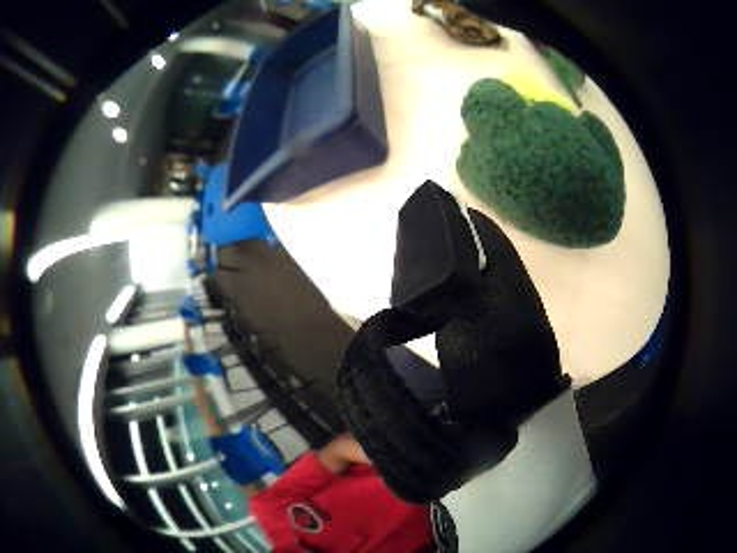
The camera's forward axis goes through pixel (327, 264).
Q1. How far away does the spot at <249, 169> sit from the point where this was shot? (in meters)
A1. 0.260 m

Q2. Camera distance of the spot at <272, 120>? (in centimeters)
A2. 27.3 cm

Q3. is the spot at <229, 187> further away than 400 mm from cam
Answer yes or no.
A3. no

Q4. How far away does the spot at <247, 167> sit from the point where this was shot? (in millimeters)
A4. 257 mm

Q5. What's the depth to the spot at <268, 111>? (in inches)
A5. 10.4 in

